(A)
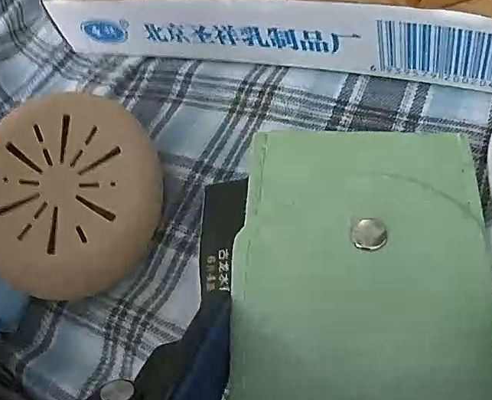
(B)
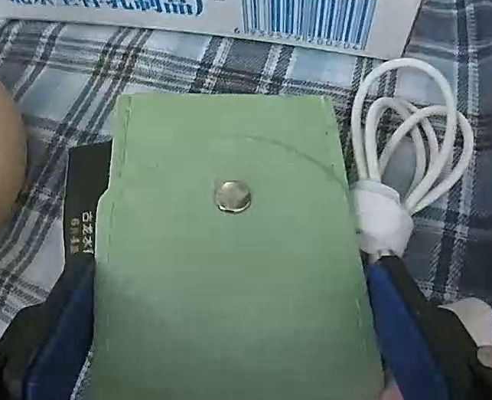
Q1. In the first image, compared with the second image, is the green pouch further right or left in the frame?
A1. Right.

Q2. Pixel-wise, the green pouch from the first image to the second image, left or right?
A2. Left.

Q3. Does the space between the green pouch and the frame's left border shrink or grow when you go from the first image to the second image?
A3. Shrink.

